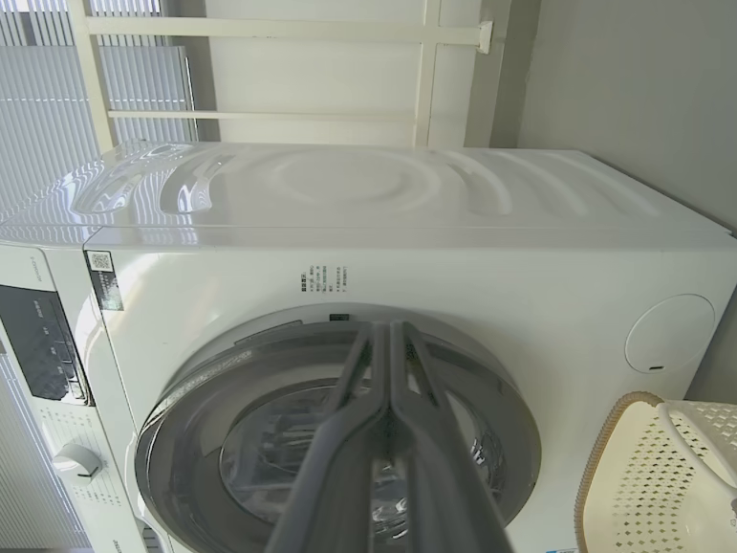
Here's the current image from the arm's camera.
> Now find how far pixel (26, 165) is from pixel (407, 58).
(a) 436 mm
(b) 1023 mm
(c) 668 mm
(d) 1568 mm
b
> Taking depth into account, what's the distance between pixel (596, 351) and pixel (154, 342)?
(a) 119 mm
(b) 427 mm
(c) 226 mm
b
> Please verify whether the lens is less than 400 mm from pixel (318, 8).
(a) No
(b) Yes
a
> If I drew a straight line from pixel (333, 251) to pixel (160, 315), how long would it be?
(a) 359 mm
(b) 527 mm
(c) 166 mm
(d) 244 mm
c
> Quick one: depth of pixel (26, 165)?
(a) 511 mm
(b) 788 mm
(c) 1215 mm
c
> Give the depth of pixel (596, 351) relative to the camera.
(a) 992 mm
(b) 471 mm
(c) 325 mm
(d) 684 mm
b
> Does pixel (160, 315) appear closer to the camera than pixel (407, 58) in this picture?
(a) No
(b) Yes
b
